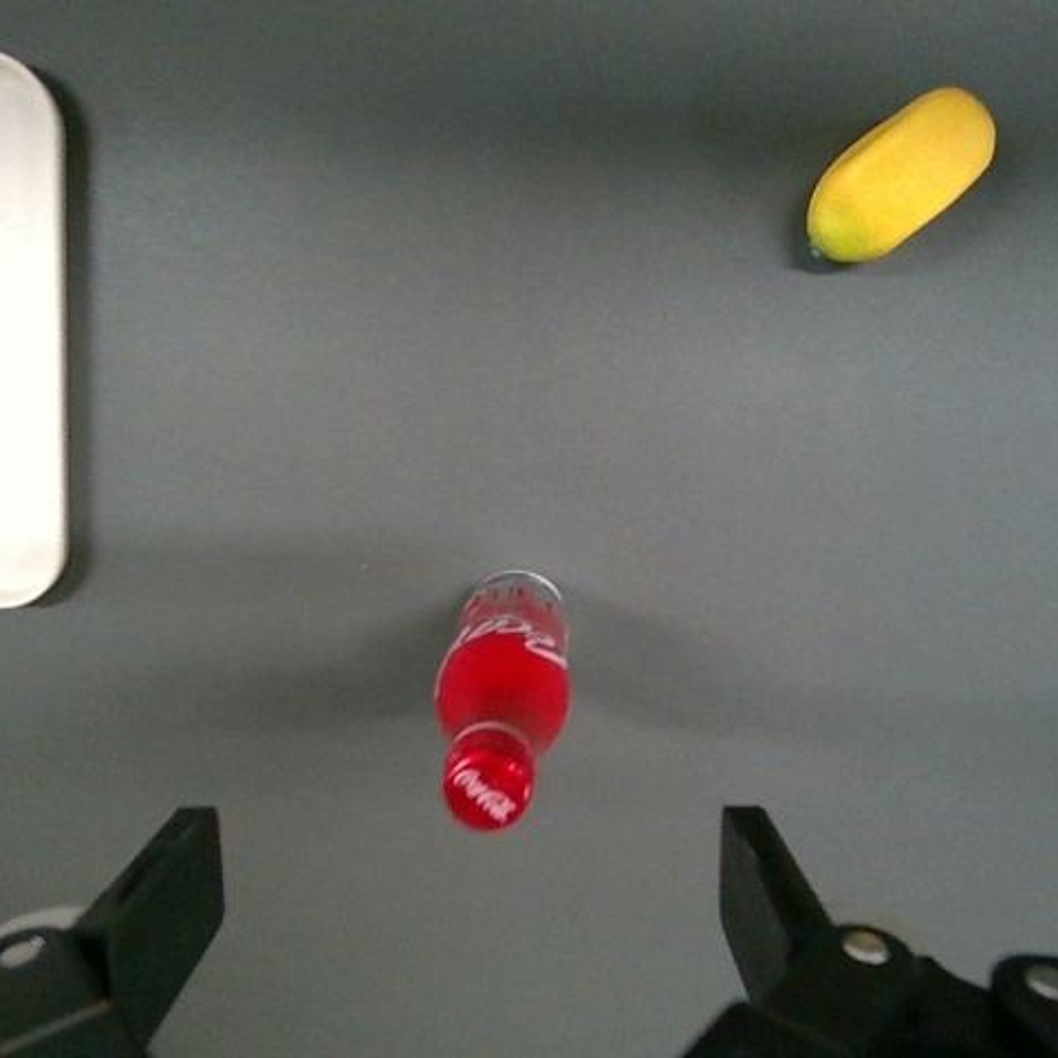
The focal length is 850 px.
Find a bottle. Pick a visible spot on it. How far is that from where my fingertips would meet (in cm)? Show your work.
Where the fingertips would meet: pixel (461, 822), depth ≈ 15.5 cm
Bottle: pixel (501, 682), depth ≈ 29.6 cm
Forward = object depth - fingertip depth = 29.6 - 15.5 = 14.1 cm
Right of the fingertips ≈ 0.5 cm
Down from the fingertips ≈ 0.0 cm
Total distance = √(forward² + right² + down²) = √(14.1² + 0.5² + 0.0²) = 14.1 cm
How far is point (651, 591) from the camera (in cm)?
42.9
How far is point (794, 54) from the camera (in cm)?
38.4
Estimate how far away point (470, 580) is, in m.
0.431
